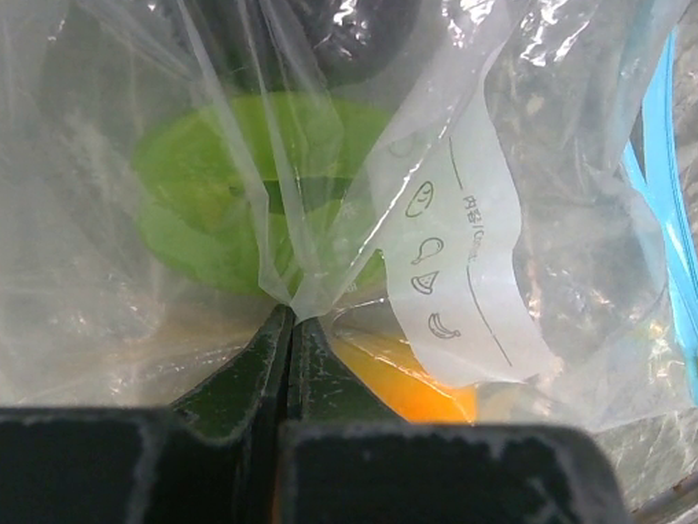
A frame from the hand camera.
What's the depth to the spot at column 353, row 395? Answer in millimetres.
87 mm.
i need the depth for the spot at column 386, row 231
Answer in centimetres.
14.6 cm.
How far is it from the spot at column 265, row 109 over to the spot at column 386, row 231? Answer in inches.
1.9 in.
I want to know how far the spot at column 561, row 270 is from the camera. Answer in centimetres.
24.0 cm.
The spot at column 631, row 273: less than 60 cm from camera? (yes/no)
Yes.
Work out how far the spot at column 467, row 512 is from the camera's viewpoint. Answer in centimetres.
3.1 cm.
